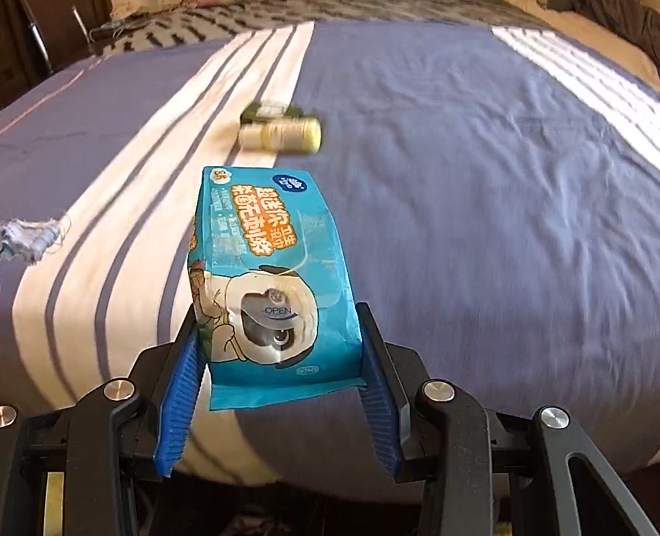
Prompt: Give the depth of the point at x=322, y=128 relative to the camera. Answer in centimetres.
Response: 42.1 cm

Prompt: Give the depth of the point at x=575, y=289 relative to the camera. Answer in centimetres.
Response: 24.5 cm

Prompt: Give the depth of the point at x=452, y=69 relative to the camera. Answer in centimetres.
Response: 58.2 cm

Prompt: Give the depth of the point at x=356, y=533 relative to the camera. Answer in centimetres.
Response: 53.9 cm

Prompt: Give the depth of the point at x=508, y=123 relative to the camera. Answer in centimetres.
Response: 43.3 cm

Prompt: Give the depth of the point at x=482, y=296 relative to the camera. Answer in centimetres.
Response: 24.8 cm

